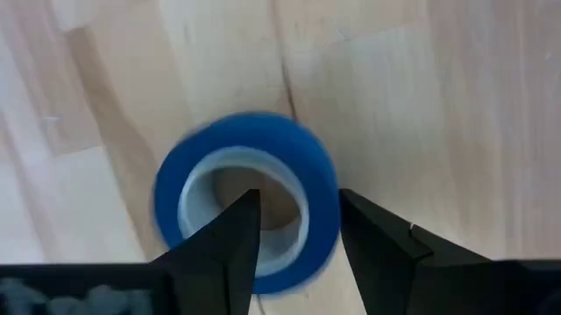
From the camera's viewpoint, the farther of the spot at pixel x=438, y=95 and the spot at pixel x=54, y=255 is the spot at pixel x=54, y=255.
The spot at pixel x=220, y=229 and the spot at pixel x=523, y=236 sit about 4.3 inches from each other.
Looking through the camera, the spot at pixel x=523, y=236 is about 4.1 inches away.
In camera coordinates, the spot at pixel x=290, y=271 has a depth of 3.9 inches.
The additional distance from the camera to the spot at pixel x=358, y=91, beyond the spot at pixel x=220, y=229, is 1.1 inches.
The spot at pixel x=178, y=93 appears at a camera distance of 4.5 inches.
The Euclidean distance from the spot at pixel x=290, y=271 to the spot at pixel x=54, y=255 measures 5.0 inches.
